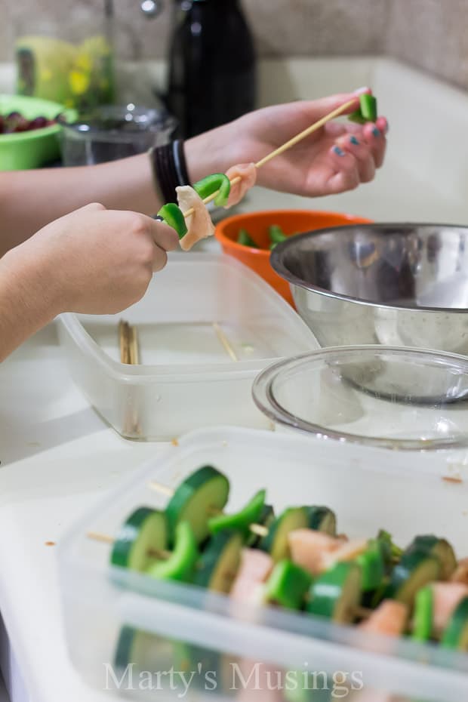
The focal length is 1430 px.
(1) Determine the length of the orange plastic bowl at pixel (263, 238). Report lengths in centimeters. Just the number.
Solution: 17
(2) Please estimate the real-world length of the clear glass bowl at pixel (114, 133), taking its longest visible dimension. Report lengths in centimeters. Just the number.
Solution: 15
